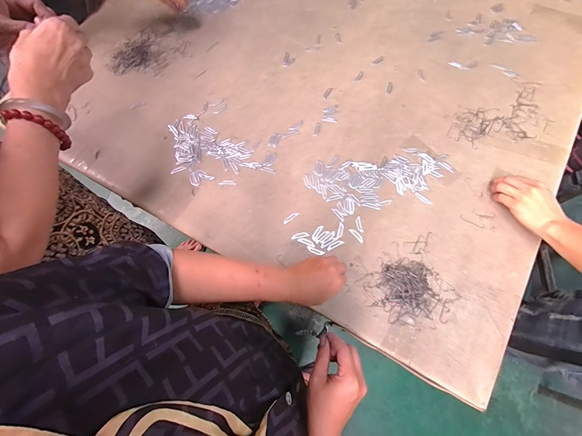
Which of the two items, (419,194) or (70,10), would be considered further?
(70,10)

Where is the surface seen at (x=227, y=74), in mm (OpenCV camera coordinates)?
(-160, -359, 702)

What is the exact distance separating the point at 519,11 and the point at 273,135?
2.402 ft

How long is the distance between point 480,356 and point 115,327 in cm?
55.2

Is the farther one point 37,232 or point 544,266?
point 544,266

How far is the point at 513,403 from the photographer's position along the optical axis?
1.17 m

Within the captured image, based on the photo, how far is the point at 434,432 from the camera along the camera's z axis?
45.08 inches

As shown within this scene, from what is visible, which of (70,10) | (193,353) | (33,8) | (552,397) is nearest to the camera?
(193,353)

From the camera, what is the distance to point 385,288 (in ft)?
1.70

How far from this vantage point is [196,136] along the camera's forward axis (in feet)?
2.12

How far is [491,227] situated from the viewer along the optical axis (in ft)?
1.81

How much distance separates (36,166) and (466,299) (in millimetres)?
671

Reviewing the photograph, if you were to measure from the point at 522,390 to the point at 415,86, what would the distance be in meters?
1.34

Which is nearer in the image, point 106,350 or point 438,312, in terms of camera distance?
point 106,350

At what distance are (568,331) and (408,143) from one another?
48.7 centimetres

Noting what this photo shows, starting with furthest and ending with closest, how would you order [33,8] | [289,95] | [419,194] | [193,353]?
[289,95] > [419,194] > [33,8] > [193,353]

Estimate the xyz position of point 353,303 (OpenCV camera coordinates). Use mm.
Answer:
(115, 157, 517)

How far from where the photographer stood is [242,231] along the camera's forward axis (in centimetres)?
56.9

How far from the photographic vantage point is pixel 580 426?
1133 mm

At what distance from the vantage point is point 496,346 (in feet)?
1.58

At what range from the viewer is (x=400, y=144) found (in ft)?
2.02

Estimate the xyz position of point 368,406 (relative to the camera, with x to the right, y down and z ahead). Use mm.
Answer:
(322, 786, 1168)

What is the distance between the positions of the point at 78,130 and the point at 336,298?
0.70 m
